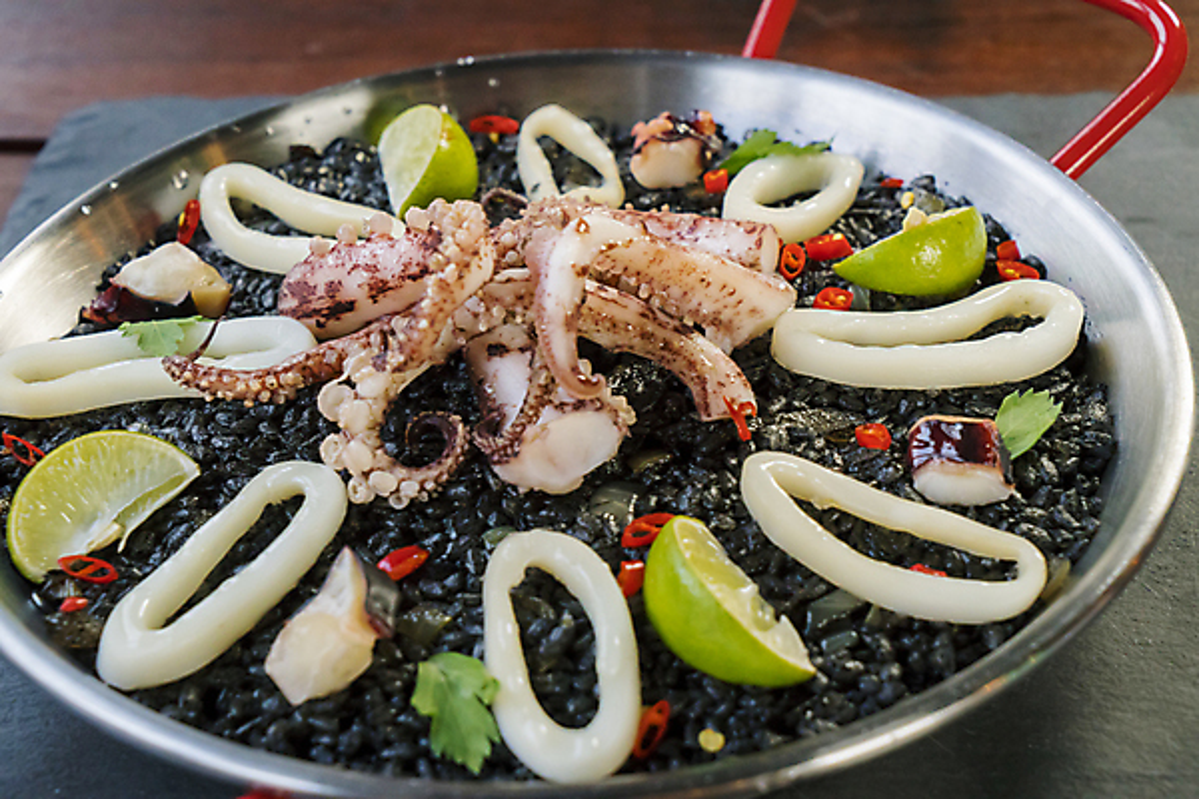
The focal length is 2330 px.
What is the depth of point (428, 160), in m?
0.714
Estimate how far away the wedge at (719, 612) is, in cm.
55.3
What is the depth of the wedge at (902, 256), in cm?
67.8
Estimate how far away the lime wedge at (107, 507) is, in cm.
61.7
